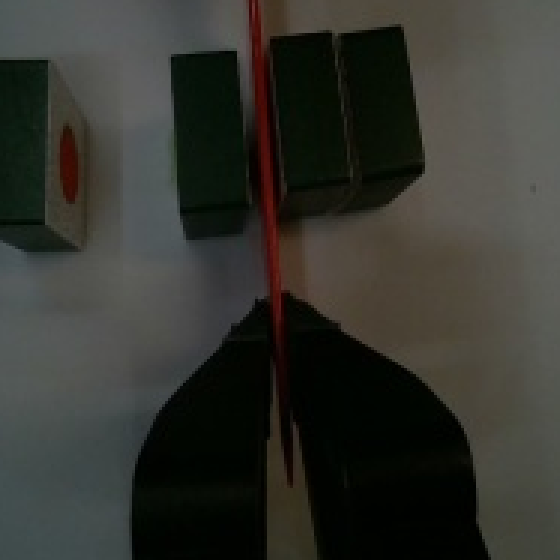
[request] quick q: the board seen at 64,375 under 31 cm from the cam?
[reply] yes
